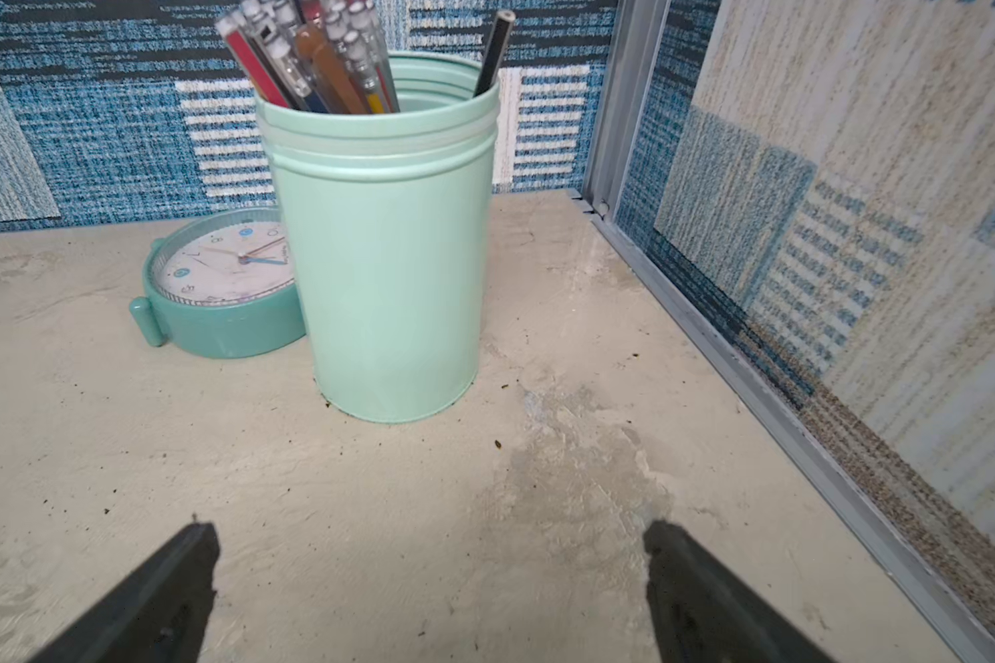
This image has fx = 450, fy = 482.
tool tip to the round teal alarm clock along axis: 7 inches
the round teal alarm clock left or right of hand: left
